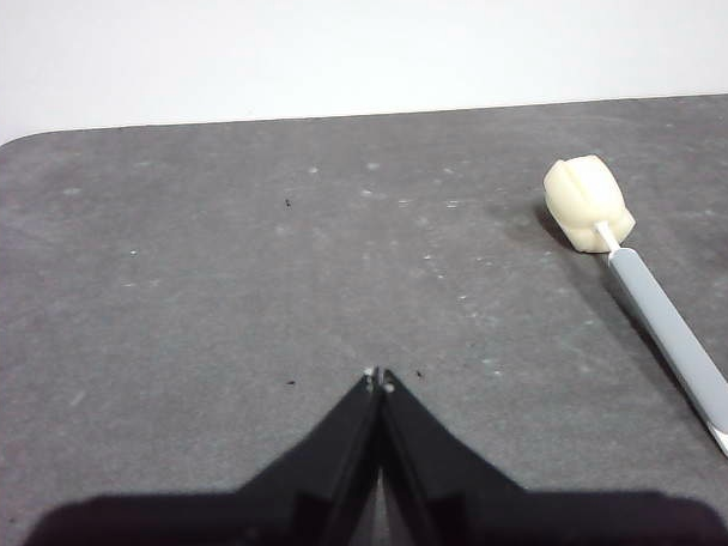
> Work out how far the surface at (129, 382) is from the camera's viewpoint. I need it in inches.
Its depth is about 12.1 in.
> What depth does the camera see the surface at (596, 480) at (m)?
0.244 m, roughly.
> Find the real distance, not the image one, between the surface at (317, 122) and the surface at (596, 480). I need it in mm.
Estimated: 585 mm.
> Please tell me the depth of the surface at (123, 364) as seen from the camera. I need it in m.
Somewhere near 0.321 m.
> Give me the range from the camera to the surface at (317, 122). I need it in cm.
Somewhere near 72.3 cm.
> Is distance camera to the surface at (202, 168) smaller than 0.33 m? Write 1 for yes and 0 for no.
0
